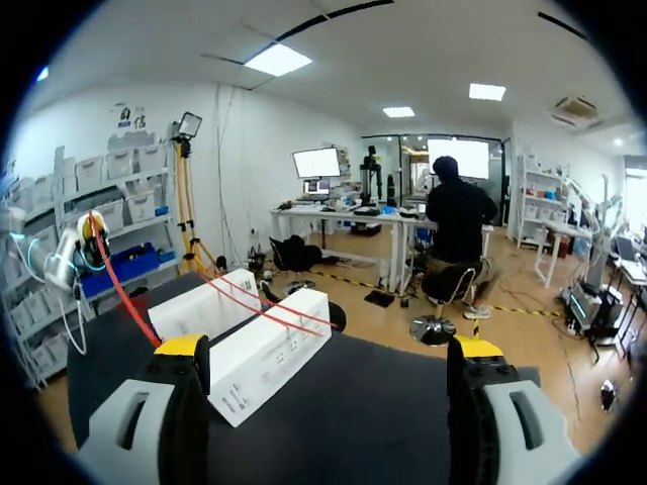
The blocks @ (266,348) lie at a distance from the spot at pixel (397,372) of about twenty-three centimetres.
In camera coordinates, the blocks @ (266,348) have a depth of twenty-seven centimetres.
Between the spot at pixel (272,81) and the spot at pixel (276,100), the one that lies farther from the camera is the spot at pixel (276,100).
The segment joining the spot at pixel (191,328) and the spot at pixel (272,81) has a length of three hundred twenty centimetres.
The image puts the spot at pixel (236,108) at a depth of two hundred thirty-two centimetres.
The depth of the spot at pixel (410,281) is two hundred sixteen centimetres.
